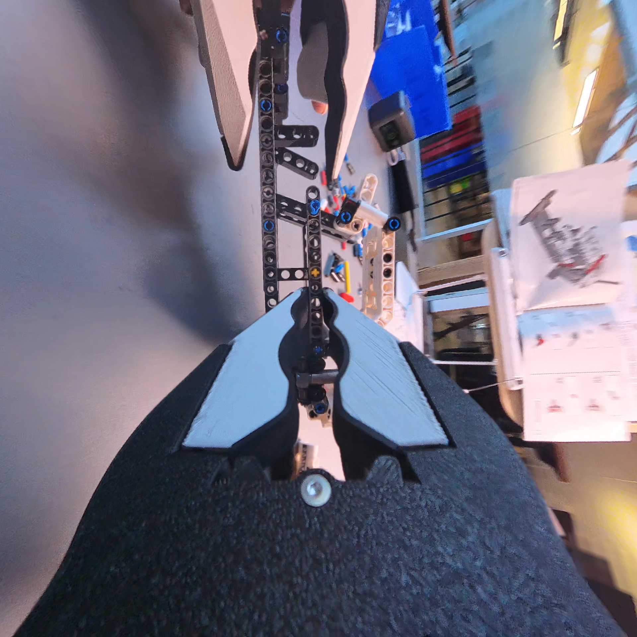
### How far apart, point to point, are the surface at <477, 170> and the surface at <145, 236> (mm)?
5271 mm

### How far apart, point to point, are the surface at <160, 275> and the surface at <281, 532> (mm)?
142 mm

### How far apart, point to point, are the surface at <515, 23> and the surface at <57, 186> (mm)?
6473 mm

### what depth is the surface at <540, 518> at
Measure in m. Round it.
0.05 m

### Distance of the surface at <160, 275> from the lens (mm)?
146 mm

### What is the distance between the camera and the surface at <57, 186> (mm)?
115 mm

